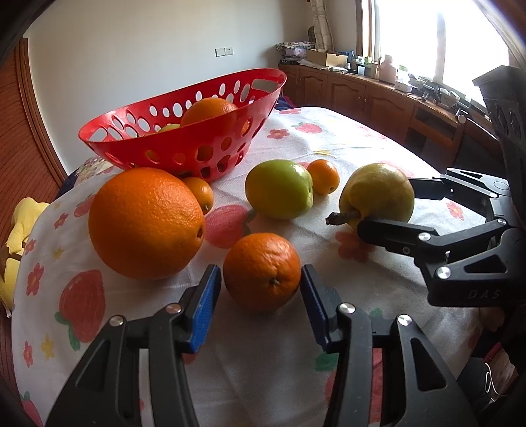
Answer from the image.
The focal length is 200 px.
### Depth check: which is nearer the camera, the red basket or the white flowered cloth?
white flowered cloth

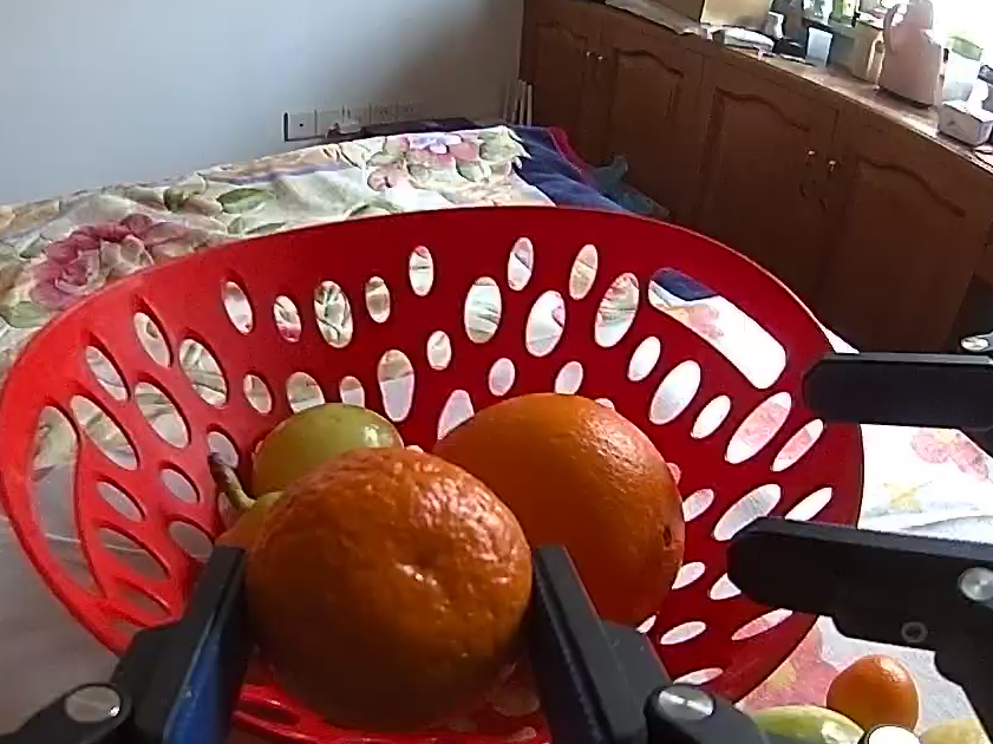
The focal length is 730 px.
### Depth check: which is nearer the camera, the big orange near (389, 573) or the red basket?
big orange

